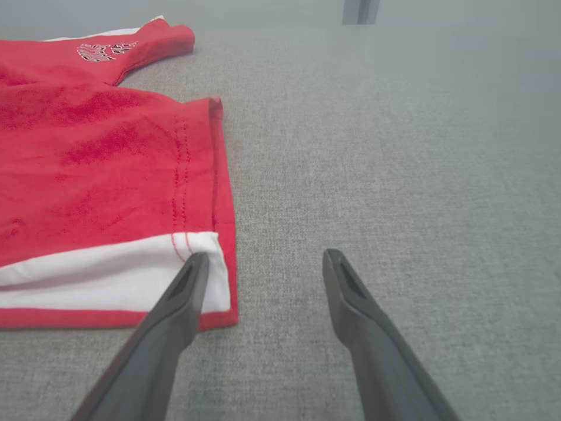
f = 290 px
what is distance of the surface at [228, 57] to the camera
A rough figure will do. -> 10 inches
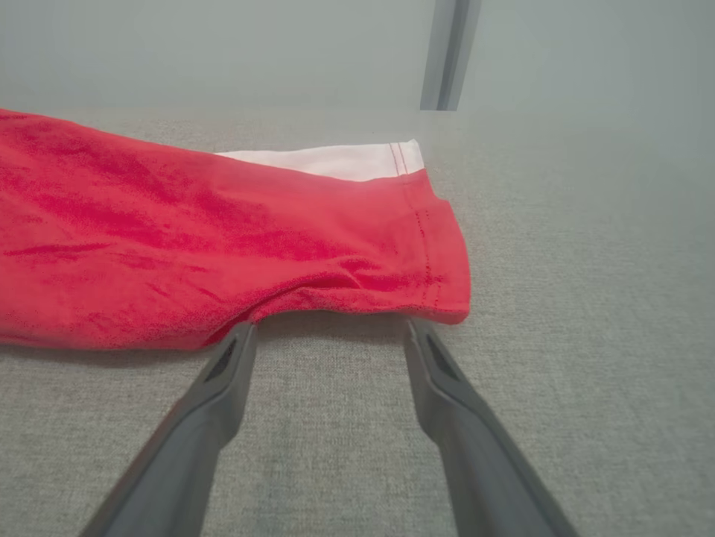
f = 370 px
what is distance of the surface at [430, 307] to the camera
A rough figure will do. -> 6 inches
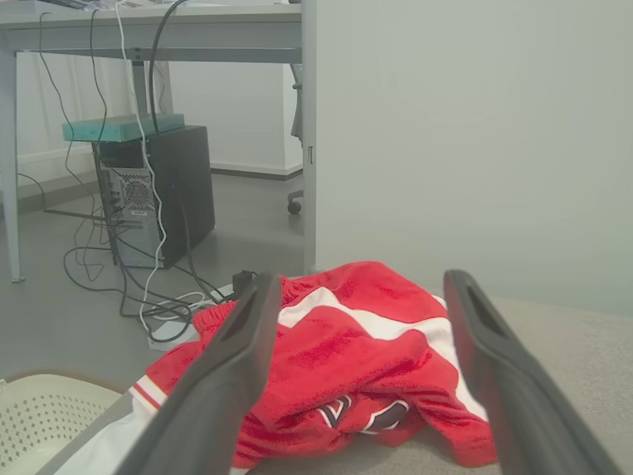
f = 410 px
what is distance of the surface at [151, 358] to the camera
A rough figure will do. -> 43 inches
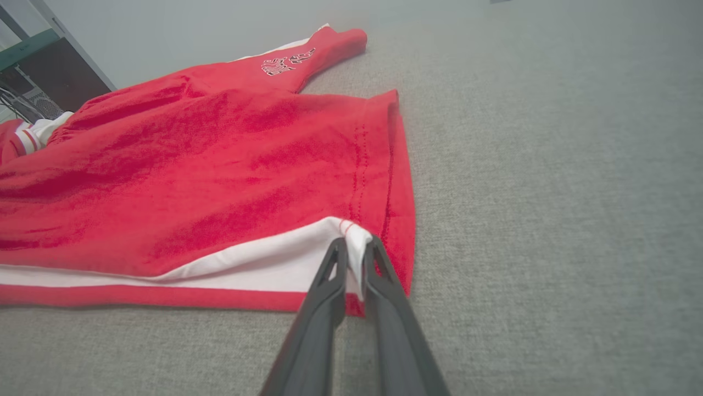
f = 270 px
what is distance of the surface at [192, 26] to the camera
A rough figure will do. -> 23 inches
